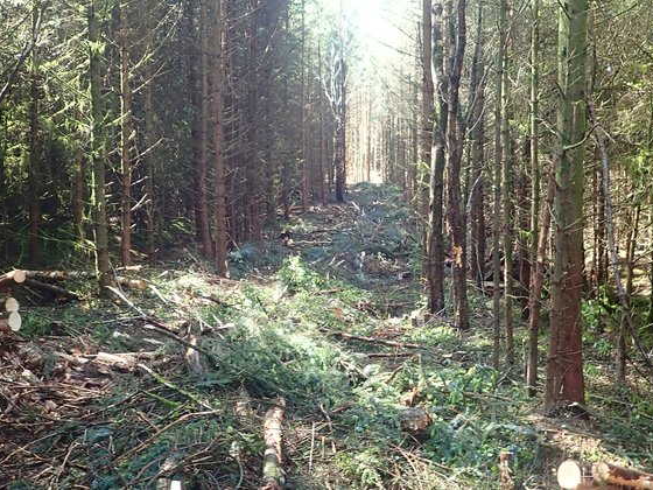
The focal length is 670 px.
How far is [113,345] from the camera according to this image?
893 centimetres

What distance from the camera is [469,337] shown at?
451 inches

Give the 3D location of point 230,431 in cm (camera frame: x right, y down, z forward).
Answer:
(-89, 173, 619)

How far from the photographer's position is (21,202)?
13.3 meters

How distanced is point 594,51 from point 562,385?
375cm

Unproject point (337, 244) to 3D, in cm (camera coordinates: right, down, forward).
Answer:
(38, -2, 2288)

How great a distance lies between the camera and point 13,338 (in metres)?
8.02

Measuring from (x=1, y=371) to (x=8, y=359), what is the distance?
1.33ft

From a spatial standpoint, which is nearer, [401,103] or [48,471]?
[48,471]

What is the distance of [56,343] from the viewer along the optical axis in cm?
858

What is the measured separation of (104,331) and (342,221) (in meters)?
21.4

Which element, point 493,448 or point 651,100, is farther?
point 651,100

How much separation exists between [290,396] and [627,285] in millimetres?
6504

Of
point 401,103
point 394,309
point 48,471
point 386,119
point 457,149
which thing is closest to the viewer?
point 48,471

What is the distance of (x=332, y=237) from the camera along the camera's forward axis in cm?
2470

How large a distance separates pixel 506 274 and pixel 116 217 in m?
13.2

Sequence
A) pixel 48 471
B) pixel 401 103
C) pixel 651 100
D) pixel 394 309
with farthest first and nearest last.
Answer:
pixel 401 103 → pixel 394 309 → pixel 651 100 → pixel 48 471

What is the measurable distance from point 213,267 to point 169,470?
11696 millimetres

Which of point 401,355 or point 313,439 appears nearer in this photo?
point 313,439

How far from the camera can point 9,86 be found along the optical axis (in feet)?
20.7

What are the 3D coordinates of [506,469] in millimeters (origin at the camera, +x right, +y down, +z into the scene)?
(1533, 1911, 5689)

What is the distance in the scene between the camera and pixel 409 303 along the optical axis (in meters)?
15.2

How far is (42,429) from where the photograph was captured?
633 centimetres
